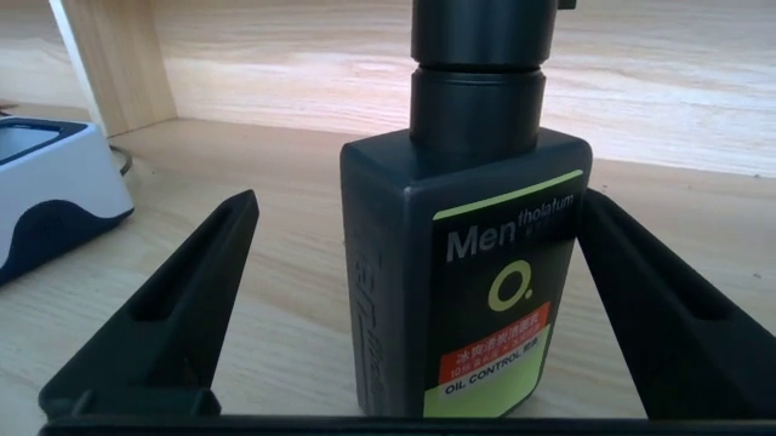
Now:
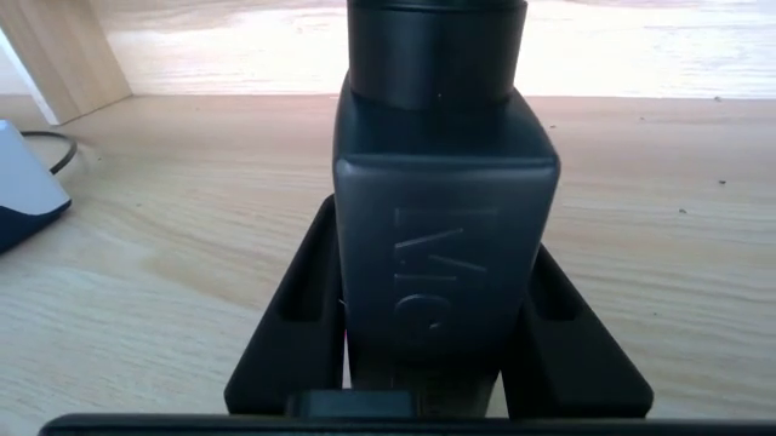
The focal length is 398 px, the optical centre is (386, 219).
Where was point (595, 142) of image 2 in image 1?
[650, 204]
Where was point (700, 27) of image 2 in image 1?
[744, 109]
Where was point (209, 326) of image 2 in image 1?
[296, 344]
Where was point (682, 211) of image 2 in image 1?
[756, 275]
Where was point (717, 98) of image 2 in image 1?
[757, 176]
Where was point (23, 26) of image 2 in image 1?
[96, 43]
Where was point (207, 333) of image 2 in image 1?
[297, 352]
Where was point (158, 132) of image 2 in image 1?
[208, 153]
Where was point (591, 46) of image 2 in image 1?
[638, 116]
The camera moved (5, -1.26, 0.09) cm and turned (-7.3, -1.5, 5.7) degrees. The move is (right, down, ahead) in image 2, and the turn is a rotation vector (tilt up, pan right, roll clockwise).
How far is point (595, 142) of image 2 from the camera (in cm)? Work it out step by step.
In image 1: (650, 204)
Lens distortion: small
Without the rotation = (650, 204) rotated by (7.3, 1.5, -5.7) degrees = (665, 124)
Disparity in x = 665 − 595 = 70 px
Pixels from centre = 665 − 386 = 279 px
Depth = (focal length × move right − pixels from centre × move ahead) / disparity = (398 × 5 − 279 × 0.09) / 70 = (1990 − 25.11) / 70 = 1964.89 / 70 = 28.1 cm
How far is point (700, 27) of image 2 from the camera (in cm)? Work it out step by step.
In image 1: (744, 109)
Lens distortion: small
Without the rotation = (744, 109) rotated by (7.3, 1.5, -5.7) degrees = (766, 9)
Disparity in x = 766 − 700 = 66 px
Pixels from centre = 766 − 386 = 380 px
Depth = (focal length × move right − pixels from centre × move ahead) / disparity = (398 × 5 − 380 × 0.09) / 66 = (1990 − 34.2) / 66 = 1955.8 / 66 = 29.6 cm
